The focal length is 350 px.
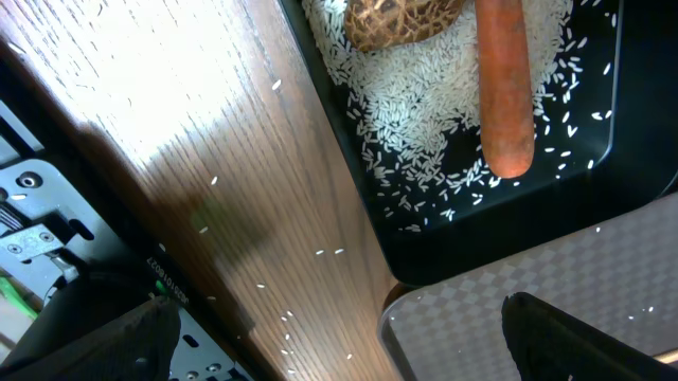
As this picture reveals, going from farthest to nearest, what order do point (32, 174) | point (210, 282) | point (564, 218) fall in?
point (210, 282), point (564, 218), point (32, 174)

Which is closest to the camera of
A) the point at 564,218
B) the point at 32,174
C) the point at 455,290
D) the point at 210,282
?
the point at 32,174

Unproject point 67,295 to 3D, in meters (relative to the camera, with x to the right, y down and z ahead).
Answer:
(-0.156, 0.059, 0.193)

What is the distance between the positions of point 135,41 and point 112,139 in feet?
0.189

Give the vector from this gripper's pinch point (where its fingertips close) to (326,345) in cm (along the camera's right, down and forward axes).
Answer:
(-1.3, 10.9, 22.2)

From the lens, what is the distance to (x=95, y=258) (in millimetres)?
197

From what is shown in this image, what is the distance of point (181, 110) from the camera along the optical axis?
0.191 meters

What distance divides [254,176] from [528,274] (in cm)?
24.1

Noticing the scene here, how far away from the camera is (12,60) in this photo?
0.551ft

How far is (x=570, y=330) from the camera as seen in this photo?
0.071 metres

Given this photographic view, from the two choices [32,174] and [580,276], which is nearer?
[32,174]

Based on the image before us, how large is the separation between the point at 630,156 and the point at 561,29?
0.101 m

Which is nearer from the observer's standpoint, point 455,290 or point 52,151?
point 52,151

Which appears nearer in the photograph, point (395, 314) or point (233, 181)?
point (233, 181)

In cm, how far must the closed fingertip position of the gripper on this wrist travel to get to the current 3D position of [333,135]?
13.4

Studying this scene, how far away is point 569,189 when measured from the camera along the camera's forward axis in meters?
0.245

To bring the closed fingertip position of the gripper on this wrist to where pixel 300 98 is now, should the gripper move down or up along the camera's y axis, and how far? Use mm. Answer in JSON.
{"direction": "up", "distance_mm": 86}

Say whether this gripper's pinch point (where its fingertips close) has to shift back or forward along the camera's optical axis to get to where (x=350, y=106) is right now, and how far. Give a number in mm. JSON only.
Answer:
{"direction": "forward", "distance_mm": 103}

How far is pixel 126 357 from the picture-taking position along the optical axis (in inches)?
2.87

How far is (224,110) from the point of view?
7.64 inches

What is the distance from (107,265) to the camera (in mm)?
200

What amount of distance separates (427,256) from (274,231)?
4.28 inches

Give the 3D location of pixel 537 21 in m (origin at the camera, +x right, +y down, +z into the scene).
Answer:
(0.108, -0.094, 0.188)

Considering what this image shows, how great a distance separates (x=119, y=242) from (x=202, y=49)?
119mm

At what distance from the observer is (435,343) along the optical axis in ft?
1.086

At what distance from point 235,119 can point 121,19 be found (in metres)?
0.070

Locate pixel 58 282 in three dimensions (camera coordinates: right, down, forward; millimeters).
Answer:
(-161, 52, 194)
